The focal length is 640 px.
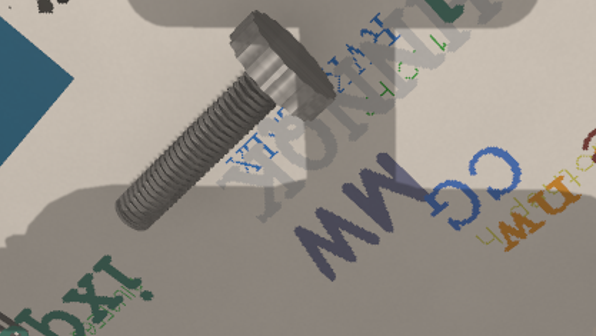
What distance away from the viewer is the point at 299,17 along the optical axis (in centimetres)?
11.0

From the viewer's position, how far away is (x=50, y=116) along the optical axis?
120 millimetres

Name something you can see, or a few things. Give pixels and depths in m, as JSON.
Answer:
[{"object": "bolt", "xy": [232, 116], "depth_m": 0.105}]

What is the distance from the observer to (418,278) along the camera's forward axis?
13.1cm

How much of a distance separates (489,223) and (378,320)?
0.106 ft

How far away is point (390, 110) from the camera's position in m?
0.116

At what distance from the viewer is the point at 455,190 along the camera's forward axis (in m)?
0.123

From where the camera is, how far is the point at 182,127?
120 mm

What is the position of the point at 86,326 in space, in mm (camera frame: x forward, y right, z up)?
(141, -47, -35)

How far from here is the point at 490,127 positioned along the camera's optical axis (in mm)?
117

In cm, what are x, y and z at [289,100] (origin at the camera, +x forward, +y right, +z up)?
(9.7, -0.1, 1.0)

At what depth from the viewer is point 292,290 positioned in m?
0.134
